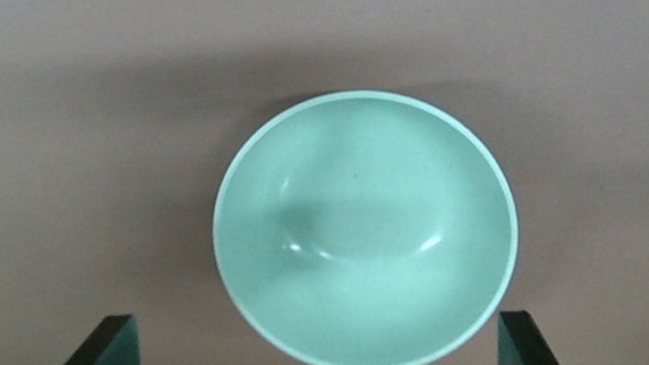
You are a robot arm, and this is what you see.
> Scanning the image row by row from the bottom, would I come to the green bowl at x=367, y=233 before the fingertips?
No
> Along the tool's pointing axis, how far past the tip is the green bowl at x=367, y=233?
15.3 centimeters
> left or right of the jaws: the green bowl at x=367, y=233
Right
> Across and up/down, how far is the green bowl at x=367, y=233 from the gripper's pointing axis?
Right by 1.6 centimeters; down by 2.8 centimeters
